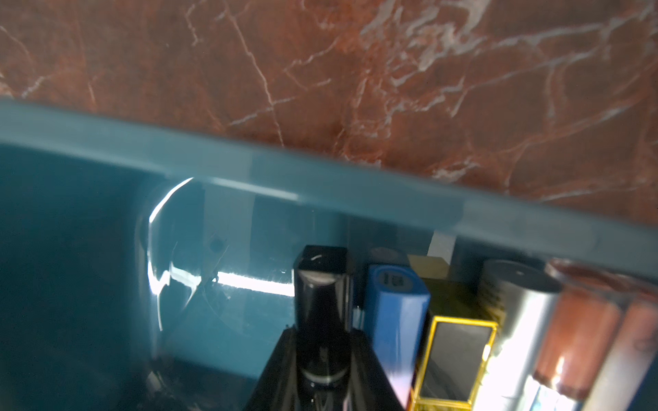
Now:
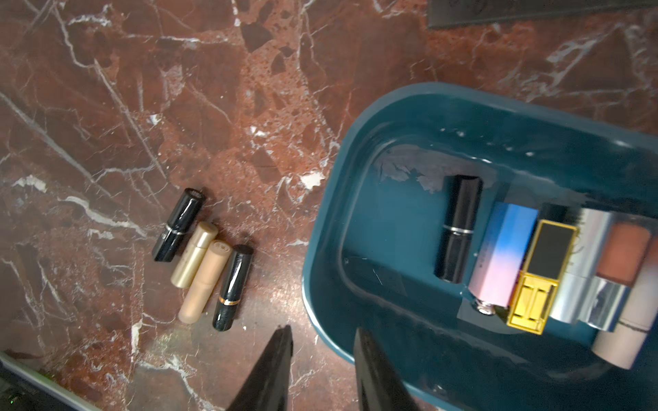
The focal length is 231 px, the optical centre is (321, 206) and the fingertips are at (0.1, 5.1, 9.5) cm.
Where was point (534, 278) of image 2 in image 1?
[431, 404]
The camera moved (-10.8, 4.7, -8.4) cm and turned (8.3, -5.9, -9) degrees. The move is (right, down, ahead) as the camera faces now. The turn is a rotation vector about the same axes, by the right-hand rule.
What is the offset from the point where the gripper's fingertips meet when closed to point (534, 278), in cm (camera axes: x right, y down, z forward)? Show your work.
Match in image 1: (431, 404)
Lens distortion: small
Without the rotation = (431, 404) rotated by (-8.3, 5.9, 9) degrees = (440, 507)
Shift in y = 507 − 278 = 229 px
Pixels from centre = 507 − 206 = 301 px
Depth = (focal length × move down − pixels from centre × move ahead) ÷ shift = (231 × 4.7 − 301 × (-8.4)) ÷ 229 = (1085.7 − (-2528.4)) ÷ 229 = 3614.1 ÷ 229 = 15.8 cm
Right of the camera ≈ 14.6 cm
Down from the camera ≈ 4.6 cm
Offset = (right, down, depth) − fingertips = (14.6, 4.6, 15.8) − (0.1, 5.1, 9.5) = (14.5, -0.5, 6.3) cm
Between the fingers? no
